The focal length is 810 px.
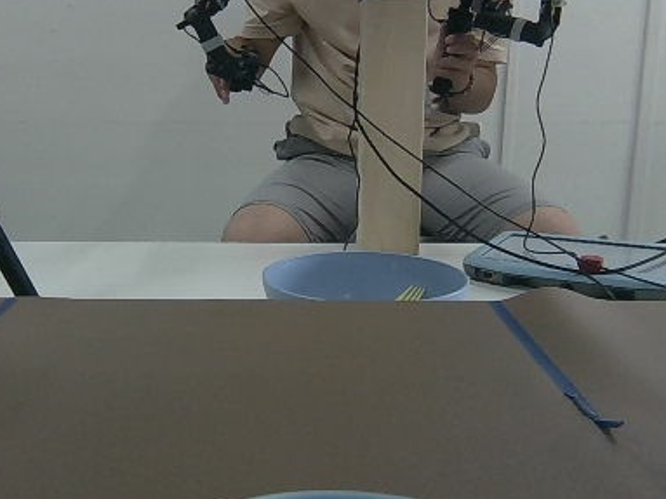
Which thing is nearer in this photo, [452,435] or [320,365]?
[452,435]

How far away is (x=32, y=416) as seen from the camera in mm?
445

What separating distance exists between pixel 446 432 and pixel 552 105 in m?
2.235

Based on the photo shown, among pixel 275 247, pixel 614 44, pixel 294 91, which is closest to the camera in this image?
pixel 275 247

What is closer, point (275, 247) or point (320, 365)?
point (320, 365)

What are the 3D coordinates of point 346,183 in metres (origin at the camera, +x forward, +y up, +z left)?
(1.556, 0.127, -0.026)

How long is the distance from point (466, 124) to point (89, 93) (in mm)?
1179

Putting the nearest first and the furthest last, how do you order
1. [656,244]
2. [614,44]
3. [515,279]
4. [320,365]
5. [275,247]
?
1. [320,365]
2. [515,279]
3. [656,244]
4. [275,247]
5. [614,44]

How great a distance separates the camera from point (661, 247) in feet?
3.950

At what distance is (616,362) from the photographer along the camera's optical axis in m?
0.549

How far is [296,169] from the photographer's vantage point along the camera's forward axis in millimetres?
1550

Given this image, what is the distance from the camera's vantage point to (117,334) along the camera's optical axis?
0.582 meters

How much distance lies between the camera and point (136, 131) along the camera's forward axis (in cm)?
239.7

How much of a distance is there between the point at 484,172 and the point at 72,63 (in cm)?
137.4

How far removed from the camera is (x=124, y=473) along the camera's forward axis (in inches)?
15.21

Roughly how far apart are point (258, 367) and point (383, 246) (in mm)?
752

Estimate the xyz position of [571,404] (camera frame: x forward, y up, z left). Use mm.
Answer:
(481, -90, -139)

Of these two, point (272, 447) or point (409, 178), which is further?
point (409, 178)

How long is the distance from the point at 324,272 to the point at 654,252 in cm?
56.9

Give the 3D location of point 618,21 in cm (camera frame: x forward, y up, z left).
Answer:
(248.7, 68.6, -85.6)

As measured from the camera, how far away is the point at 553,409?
0.475 meters

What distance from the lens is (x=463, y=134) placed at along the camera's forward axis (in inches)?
67.22

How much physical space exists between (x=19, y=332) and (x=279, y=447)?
0.862 feet
